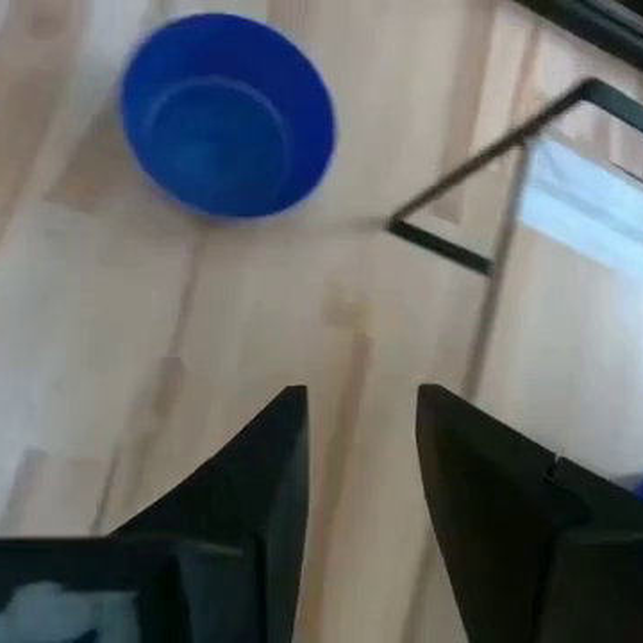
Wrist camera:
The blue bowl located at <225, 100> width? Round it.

The blue bowl located at <225, 100> is roughly 12 centimeters across.

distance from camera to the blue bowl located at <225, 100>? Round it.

The blue bowl located at <225, 100> has a depth from the camera of 36 centimeters.

